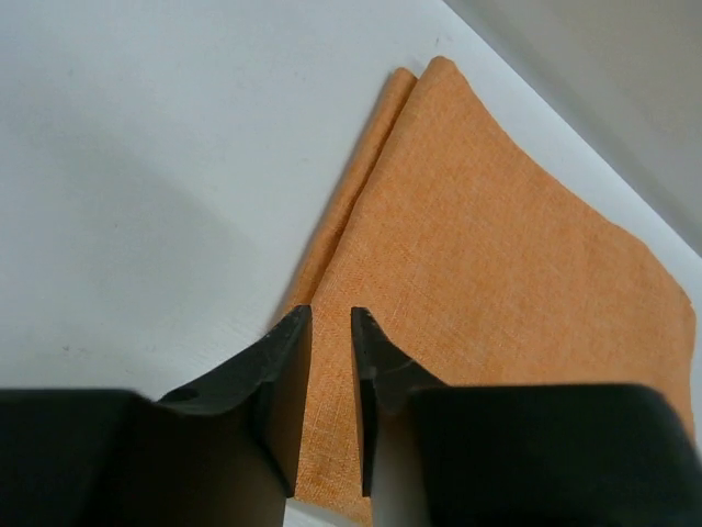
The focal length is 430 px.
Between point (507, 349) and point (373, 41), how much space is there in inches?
11.73

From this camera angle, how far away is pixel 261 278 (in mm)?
273

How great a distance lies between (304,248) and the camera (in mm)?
294

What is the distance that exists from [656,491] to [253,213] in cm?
27.3

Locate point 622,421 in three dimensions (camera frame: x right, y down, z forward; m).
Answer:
(0.021, 0.012, 0.033)

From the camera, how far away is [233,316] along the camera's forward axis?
257 millimetres

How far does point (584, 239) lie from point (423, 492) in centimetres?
47.4

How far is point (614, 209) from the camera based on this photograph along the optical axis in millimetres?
520

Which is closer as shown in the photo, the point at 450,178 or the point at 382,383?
the point at 382,383

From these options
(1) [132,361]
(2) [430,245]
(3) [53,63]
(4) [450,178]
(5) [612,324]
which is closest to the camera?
(1) [132,361]

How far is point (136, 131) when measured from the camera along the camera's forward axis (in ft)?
0.86

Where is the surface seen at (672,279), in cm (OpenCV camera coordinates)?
(37.7, 1.2, 50.2)

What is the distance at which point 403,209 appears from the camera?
0.33 metres

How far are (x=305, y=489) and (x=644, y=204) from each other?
57.2cm

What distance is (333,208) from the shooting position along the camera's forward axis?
30.5cm

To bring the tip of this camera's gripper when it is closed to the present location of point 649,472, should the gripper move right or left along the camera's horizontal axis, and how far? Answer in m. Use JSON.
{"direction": "right", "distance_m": 0.027}

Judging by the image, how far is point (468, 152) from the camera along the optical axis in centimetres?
39.0

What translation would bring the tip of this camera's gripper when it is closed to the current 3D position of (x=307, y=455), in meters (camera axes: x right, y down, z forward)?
(-0.019, 0.083, 0.079)

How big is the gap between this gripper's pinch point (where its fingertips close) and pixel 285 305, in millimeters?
131

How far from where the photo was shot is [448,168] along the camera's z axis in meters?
0.37

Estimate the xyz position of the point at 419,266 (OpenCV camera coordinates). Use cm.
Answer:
(5.0, -0.3, 32.9)

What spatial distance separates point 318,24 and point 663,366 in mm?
472

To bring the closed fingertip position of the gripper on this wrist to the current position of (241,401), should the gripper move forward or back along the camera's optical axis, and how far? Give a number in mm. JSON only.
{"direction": "back", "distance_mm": 81}

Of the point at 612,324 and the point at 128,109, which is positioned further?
the point at 612,324

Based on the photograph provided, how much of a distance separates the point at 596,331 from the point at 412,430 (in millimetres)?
445

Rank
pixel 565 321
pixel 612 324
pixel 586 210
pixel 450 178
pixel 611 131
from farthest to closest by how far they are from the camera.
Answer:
pixel 611 131 → pixel 586 210 → pixel 612 324 → pixel 565 321 → pixel 450 178

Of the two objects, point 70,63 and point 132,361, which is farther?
point 70,63
